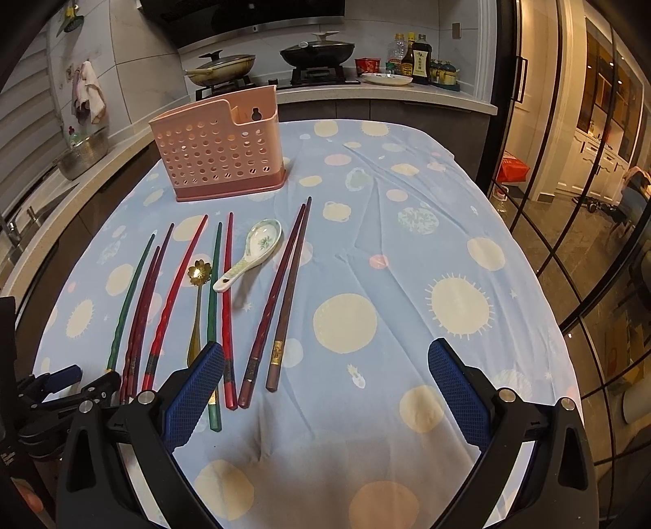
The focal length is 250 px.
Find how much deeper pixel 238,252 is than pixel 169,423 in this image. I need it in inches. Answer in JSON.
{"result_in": 8.0}
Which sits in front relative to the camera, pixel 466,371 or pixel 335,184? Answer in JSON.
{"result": "pixel 466,371"}
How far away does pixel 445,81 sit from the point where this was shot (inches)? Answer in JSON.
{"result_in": 32.0}
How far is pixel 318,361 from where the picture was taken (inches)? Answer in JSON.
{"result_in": 7.2}
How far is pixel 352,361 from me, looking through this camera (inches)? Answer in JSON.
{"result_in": 7.1}
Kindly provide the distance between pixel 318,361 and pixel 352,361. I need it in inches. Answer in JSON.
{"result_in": 1.0}
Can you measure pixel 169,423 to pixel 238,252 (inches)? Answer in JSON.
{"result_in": 8.7}
